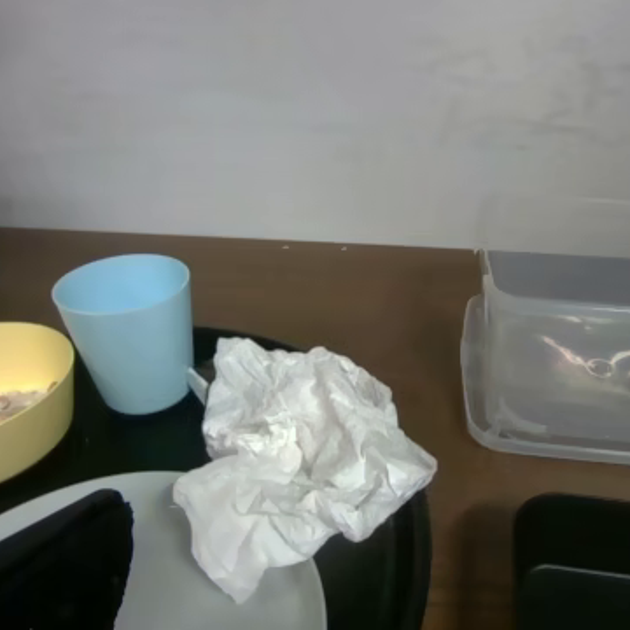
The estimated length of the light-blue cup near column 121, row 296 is 0.102 meters.
